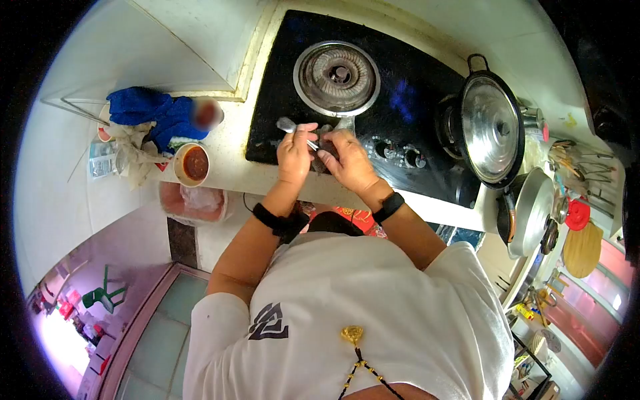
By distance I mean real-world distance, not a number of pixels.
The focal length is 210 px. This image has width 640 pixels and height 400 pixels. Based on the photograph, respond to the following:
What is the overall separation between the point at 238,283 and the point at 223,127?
35.9 cm

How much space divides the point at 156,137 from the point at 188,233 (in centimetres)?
112.5

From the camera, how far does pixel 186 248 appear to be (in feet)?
4.030

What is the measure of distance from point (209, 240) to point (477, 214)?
1602mm

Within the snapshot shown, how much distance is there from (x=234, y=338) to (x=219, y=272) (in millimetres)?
141

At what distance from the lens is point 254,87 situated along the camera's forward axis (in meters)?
0.395

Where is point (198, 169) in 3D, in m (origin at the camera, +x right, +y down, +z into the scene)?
(-0.315, -0.110, 0.424)

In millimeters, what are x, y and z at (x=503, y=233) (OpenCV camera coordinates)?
(737, 81, 615)

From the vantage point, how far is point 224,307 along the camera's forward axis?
236 millimetres

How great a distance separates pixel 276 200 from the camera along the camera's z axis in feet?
1.131

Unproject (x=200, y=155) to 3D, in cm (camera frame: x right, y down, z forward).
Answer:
(-30.8, -14.4, 41.8)

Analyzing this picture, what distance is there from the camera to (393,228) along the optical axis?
0.372 m

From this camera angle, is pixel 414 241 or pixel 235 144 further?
pixel 235 144

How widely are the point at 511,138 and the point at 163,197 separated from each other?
1.077m

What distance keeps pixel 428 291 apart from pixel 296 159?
0.926 ft

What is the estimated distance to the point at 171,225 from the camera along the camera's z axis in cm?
125.0

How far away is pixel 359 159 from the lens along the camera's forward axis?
36.6cm

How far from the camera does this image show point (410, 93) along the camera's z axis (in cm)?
45.0

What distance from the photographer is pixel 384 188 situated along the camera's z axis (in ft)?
1.233
